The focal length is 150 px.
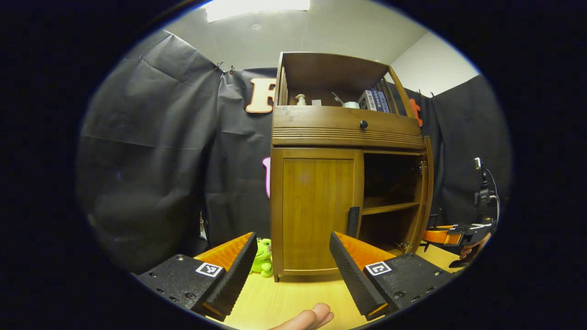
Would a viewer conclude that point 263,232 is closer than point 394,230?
No

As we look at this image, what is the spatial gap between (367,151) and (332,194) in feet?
0.593

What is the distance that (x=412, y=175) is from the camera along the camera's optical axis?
0.475 m

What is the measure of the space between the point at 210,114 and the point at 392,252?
115.0cm

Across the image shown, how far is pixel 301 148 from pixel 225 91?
2.356ft

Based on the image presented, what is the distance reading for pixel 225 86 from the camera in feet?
2.399

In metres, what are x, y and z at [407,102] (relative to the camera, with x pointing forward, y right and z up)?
(0.413, 0.482, 0.306)

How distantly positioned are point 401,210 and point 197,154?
3.173 feet

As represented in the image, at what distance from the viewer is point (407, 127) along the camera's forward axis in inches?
15.29

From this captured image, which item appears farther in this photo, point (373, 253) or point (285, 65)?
point (285, 65)

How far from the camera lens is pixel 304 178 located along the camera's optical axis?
397mm

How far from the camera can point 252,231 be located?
707 millimetres

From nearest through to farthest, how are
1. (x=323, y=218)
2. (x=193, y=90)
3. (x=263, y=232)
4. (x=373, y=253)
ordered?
1. (x=373, y=253)
2. (x=323, y=218)
3. (x=193, y=90)
4. (x=263, y=232)

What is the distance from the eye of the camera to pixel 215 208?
622 millimetres

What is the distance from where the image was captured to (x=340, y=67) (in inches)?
21.98

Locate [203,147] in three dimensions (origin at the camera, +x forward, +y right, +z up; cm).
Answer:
(55.9, -39.8, 9.7)

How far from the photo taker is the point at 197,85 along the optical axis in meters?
0.521

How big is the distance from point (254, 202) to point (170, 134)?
1.795 ft

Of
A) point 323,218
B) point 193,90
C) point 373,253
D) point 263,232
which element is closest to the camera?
point 373,253

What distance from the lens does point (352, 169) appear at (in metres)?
0.398

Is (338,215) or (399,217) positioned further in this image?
(399,217)

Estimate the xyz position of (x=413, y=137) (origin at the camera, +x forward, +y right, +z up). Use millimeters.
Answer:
(384, 435, 120)

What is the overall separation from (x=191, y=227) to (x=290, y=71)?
0.996 metres
